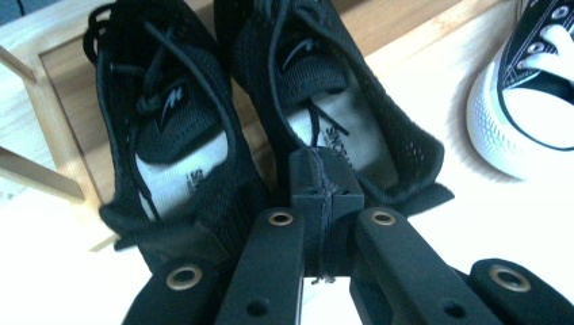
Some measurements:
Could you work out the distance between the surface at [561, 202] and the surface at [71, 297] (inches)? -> Looks like 14.2 inches.
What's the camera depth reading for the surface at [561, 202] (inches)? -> Somewhere near 8.6 inches.
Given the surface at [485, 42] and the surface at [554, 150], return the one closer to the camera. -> The surface at [554, 150] is closer to the camera.
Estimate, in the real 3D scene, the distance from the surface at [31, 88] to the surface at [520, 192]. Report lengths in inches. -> It's about 16.5 inches.
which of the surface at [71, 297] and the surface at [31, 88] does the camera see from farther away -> The surface at [31, 88] is farther.
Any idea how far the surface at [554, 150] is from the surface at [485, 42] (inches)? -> Around 5.6 inches.
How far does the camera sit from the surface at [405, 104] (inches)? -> Looks like 10.1 inches.
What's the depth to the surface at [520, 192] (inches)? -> 8.7 inches, roughly.
